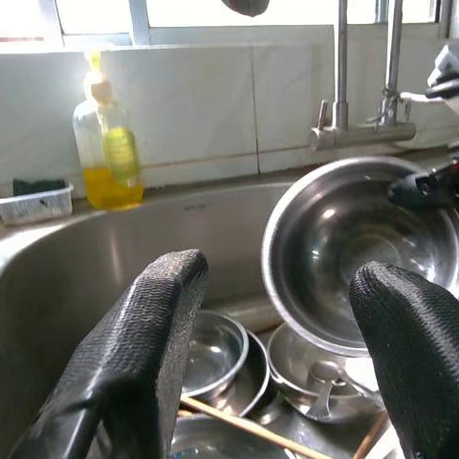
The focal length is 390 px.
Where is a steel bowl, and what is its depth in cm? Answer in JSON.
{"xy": [334, 222], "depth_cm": 33.5}
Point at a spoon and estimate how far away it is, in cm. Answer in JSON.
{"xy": [323, 370], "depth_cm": 46.1}
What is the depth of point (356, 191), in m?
0.328
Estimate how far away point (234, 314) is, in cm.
57.6
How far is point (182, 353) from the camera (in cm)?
7.8
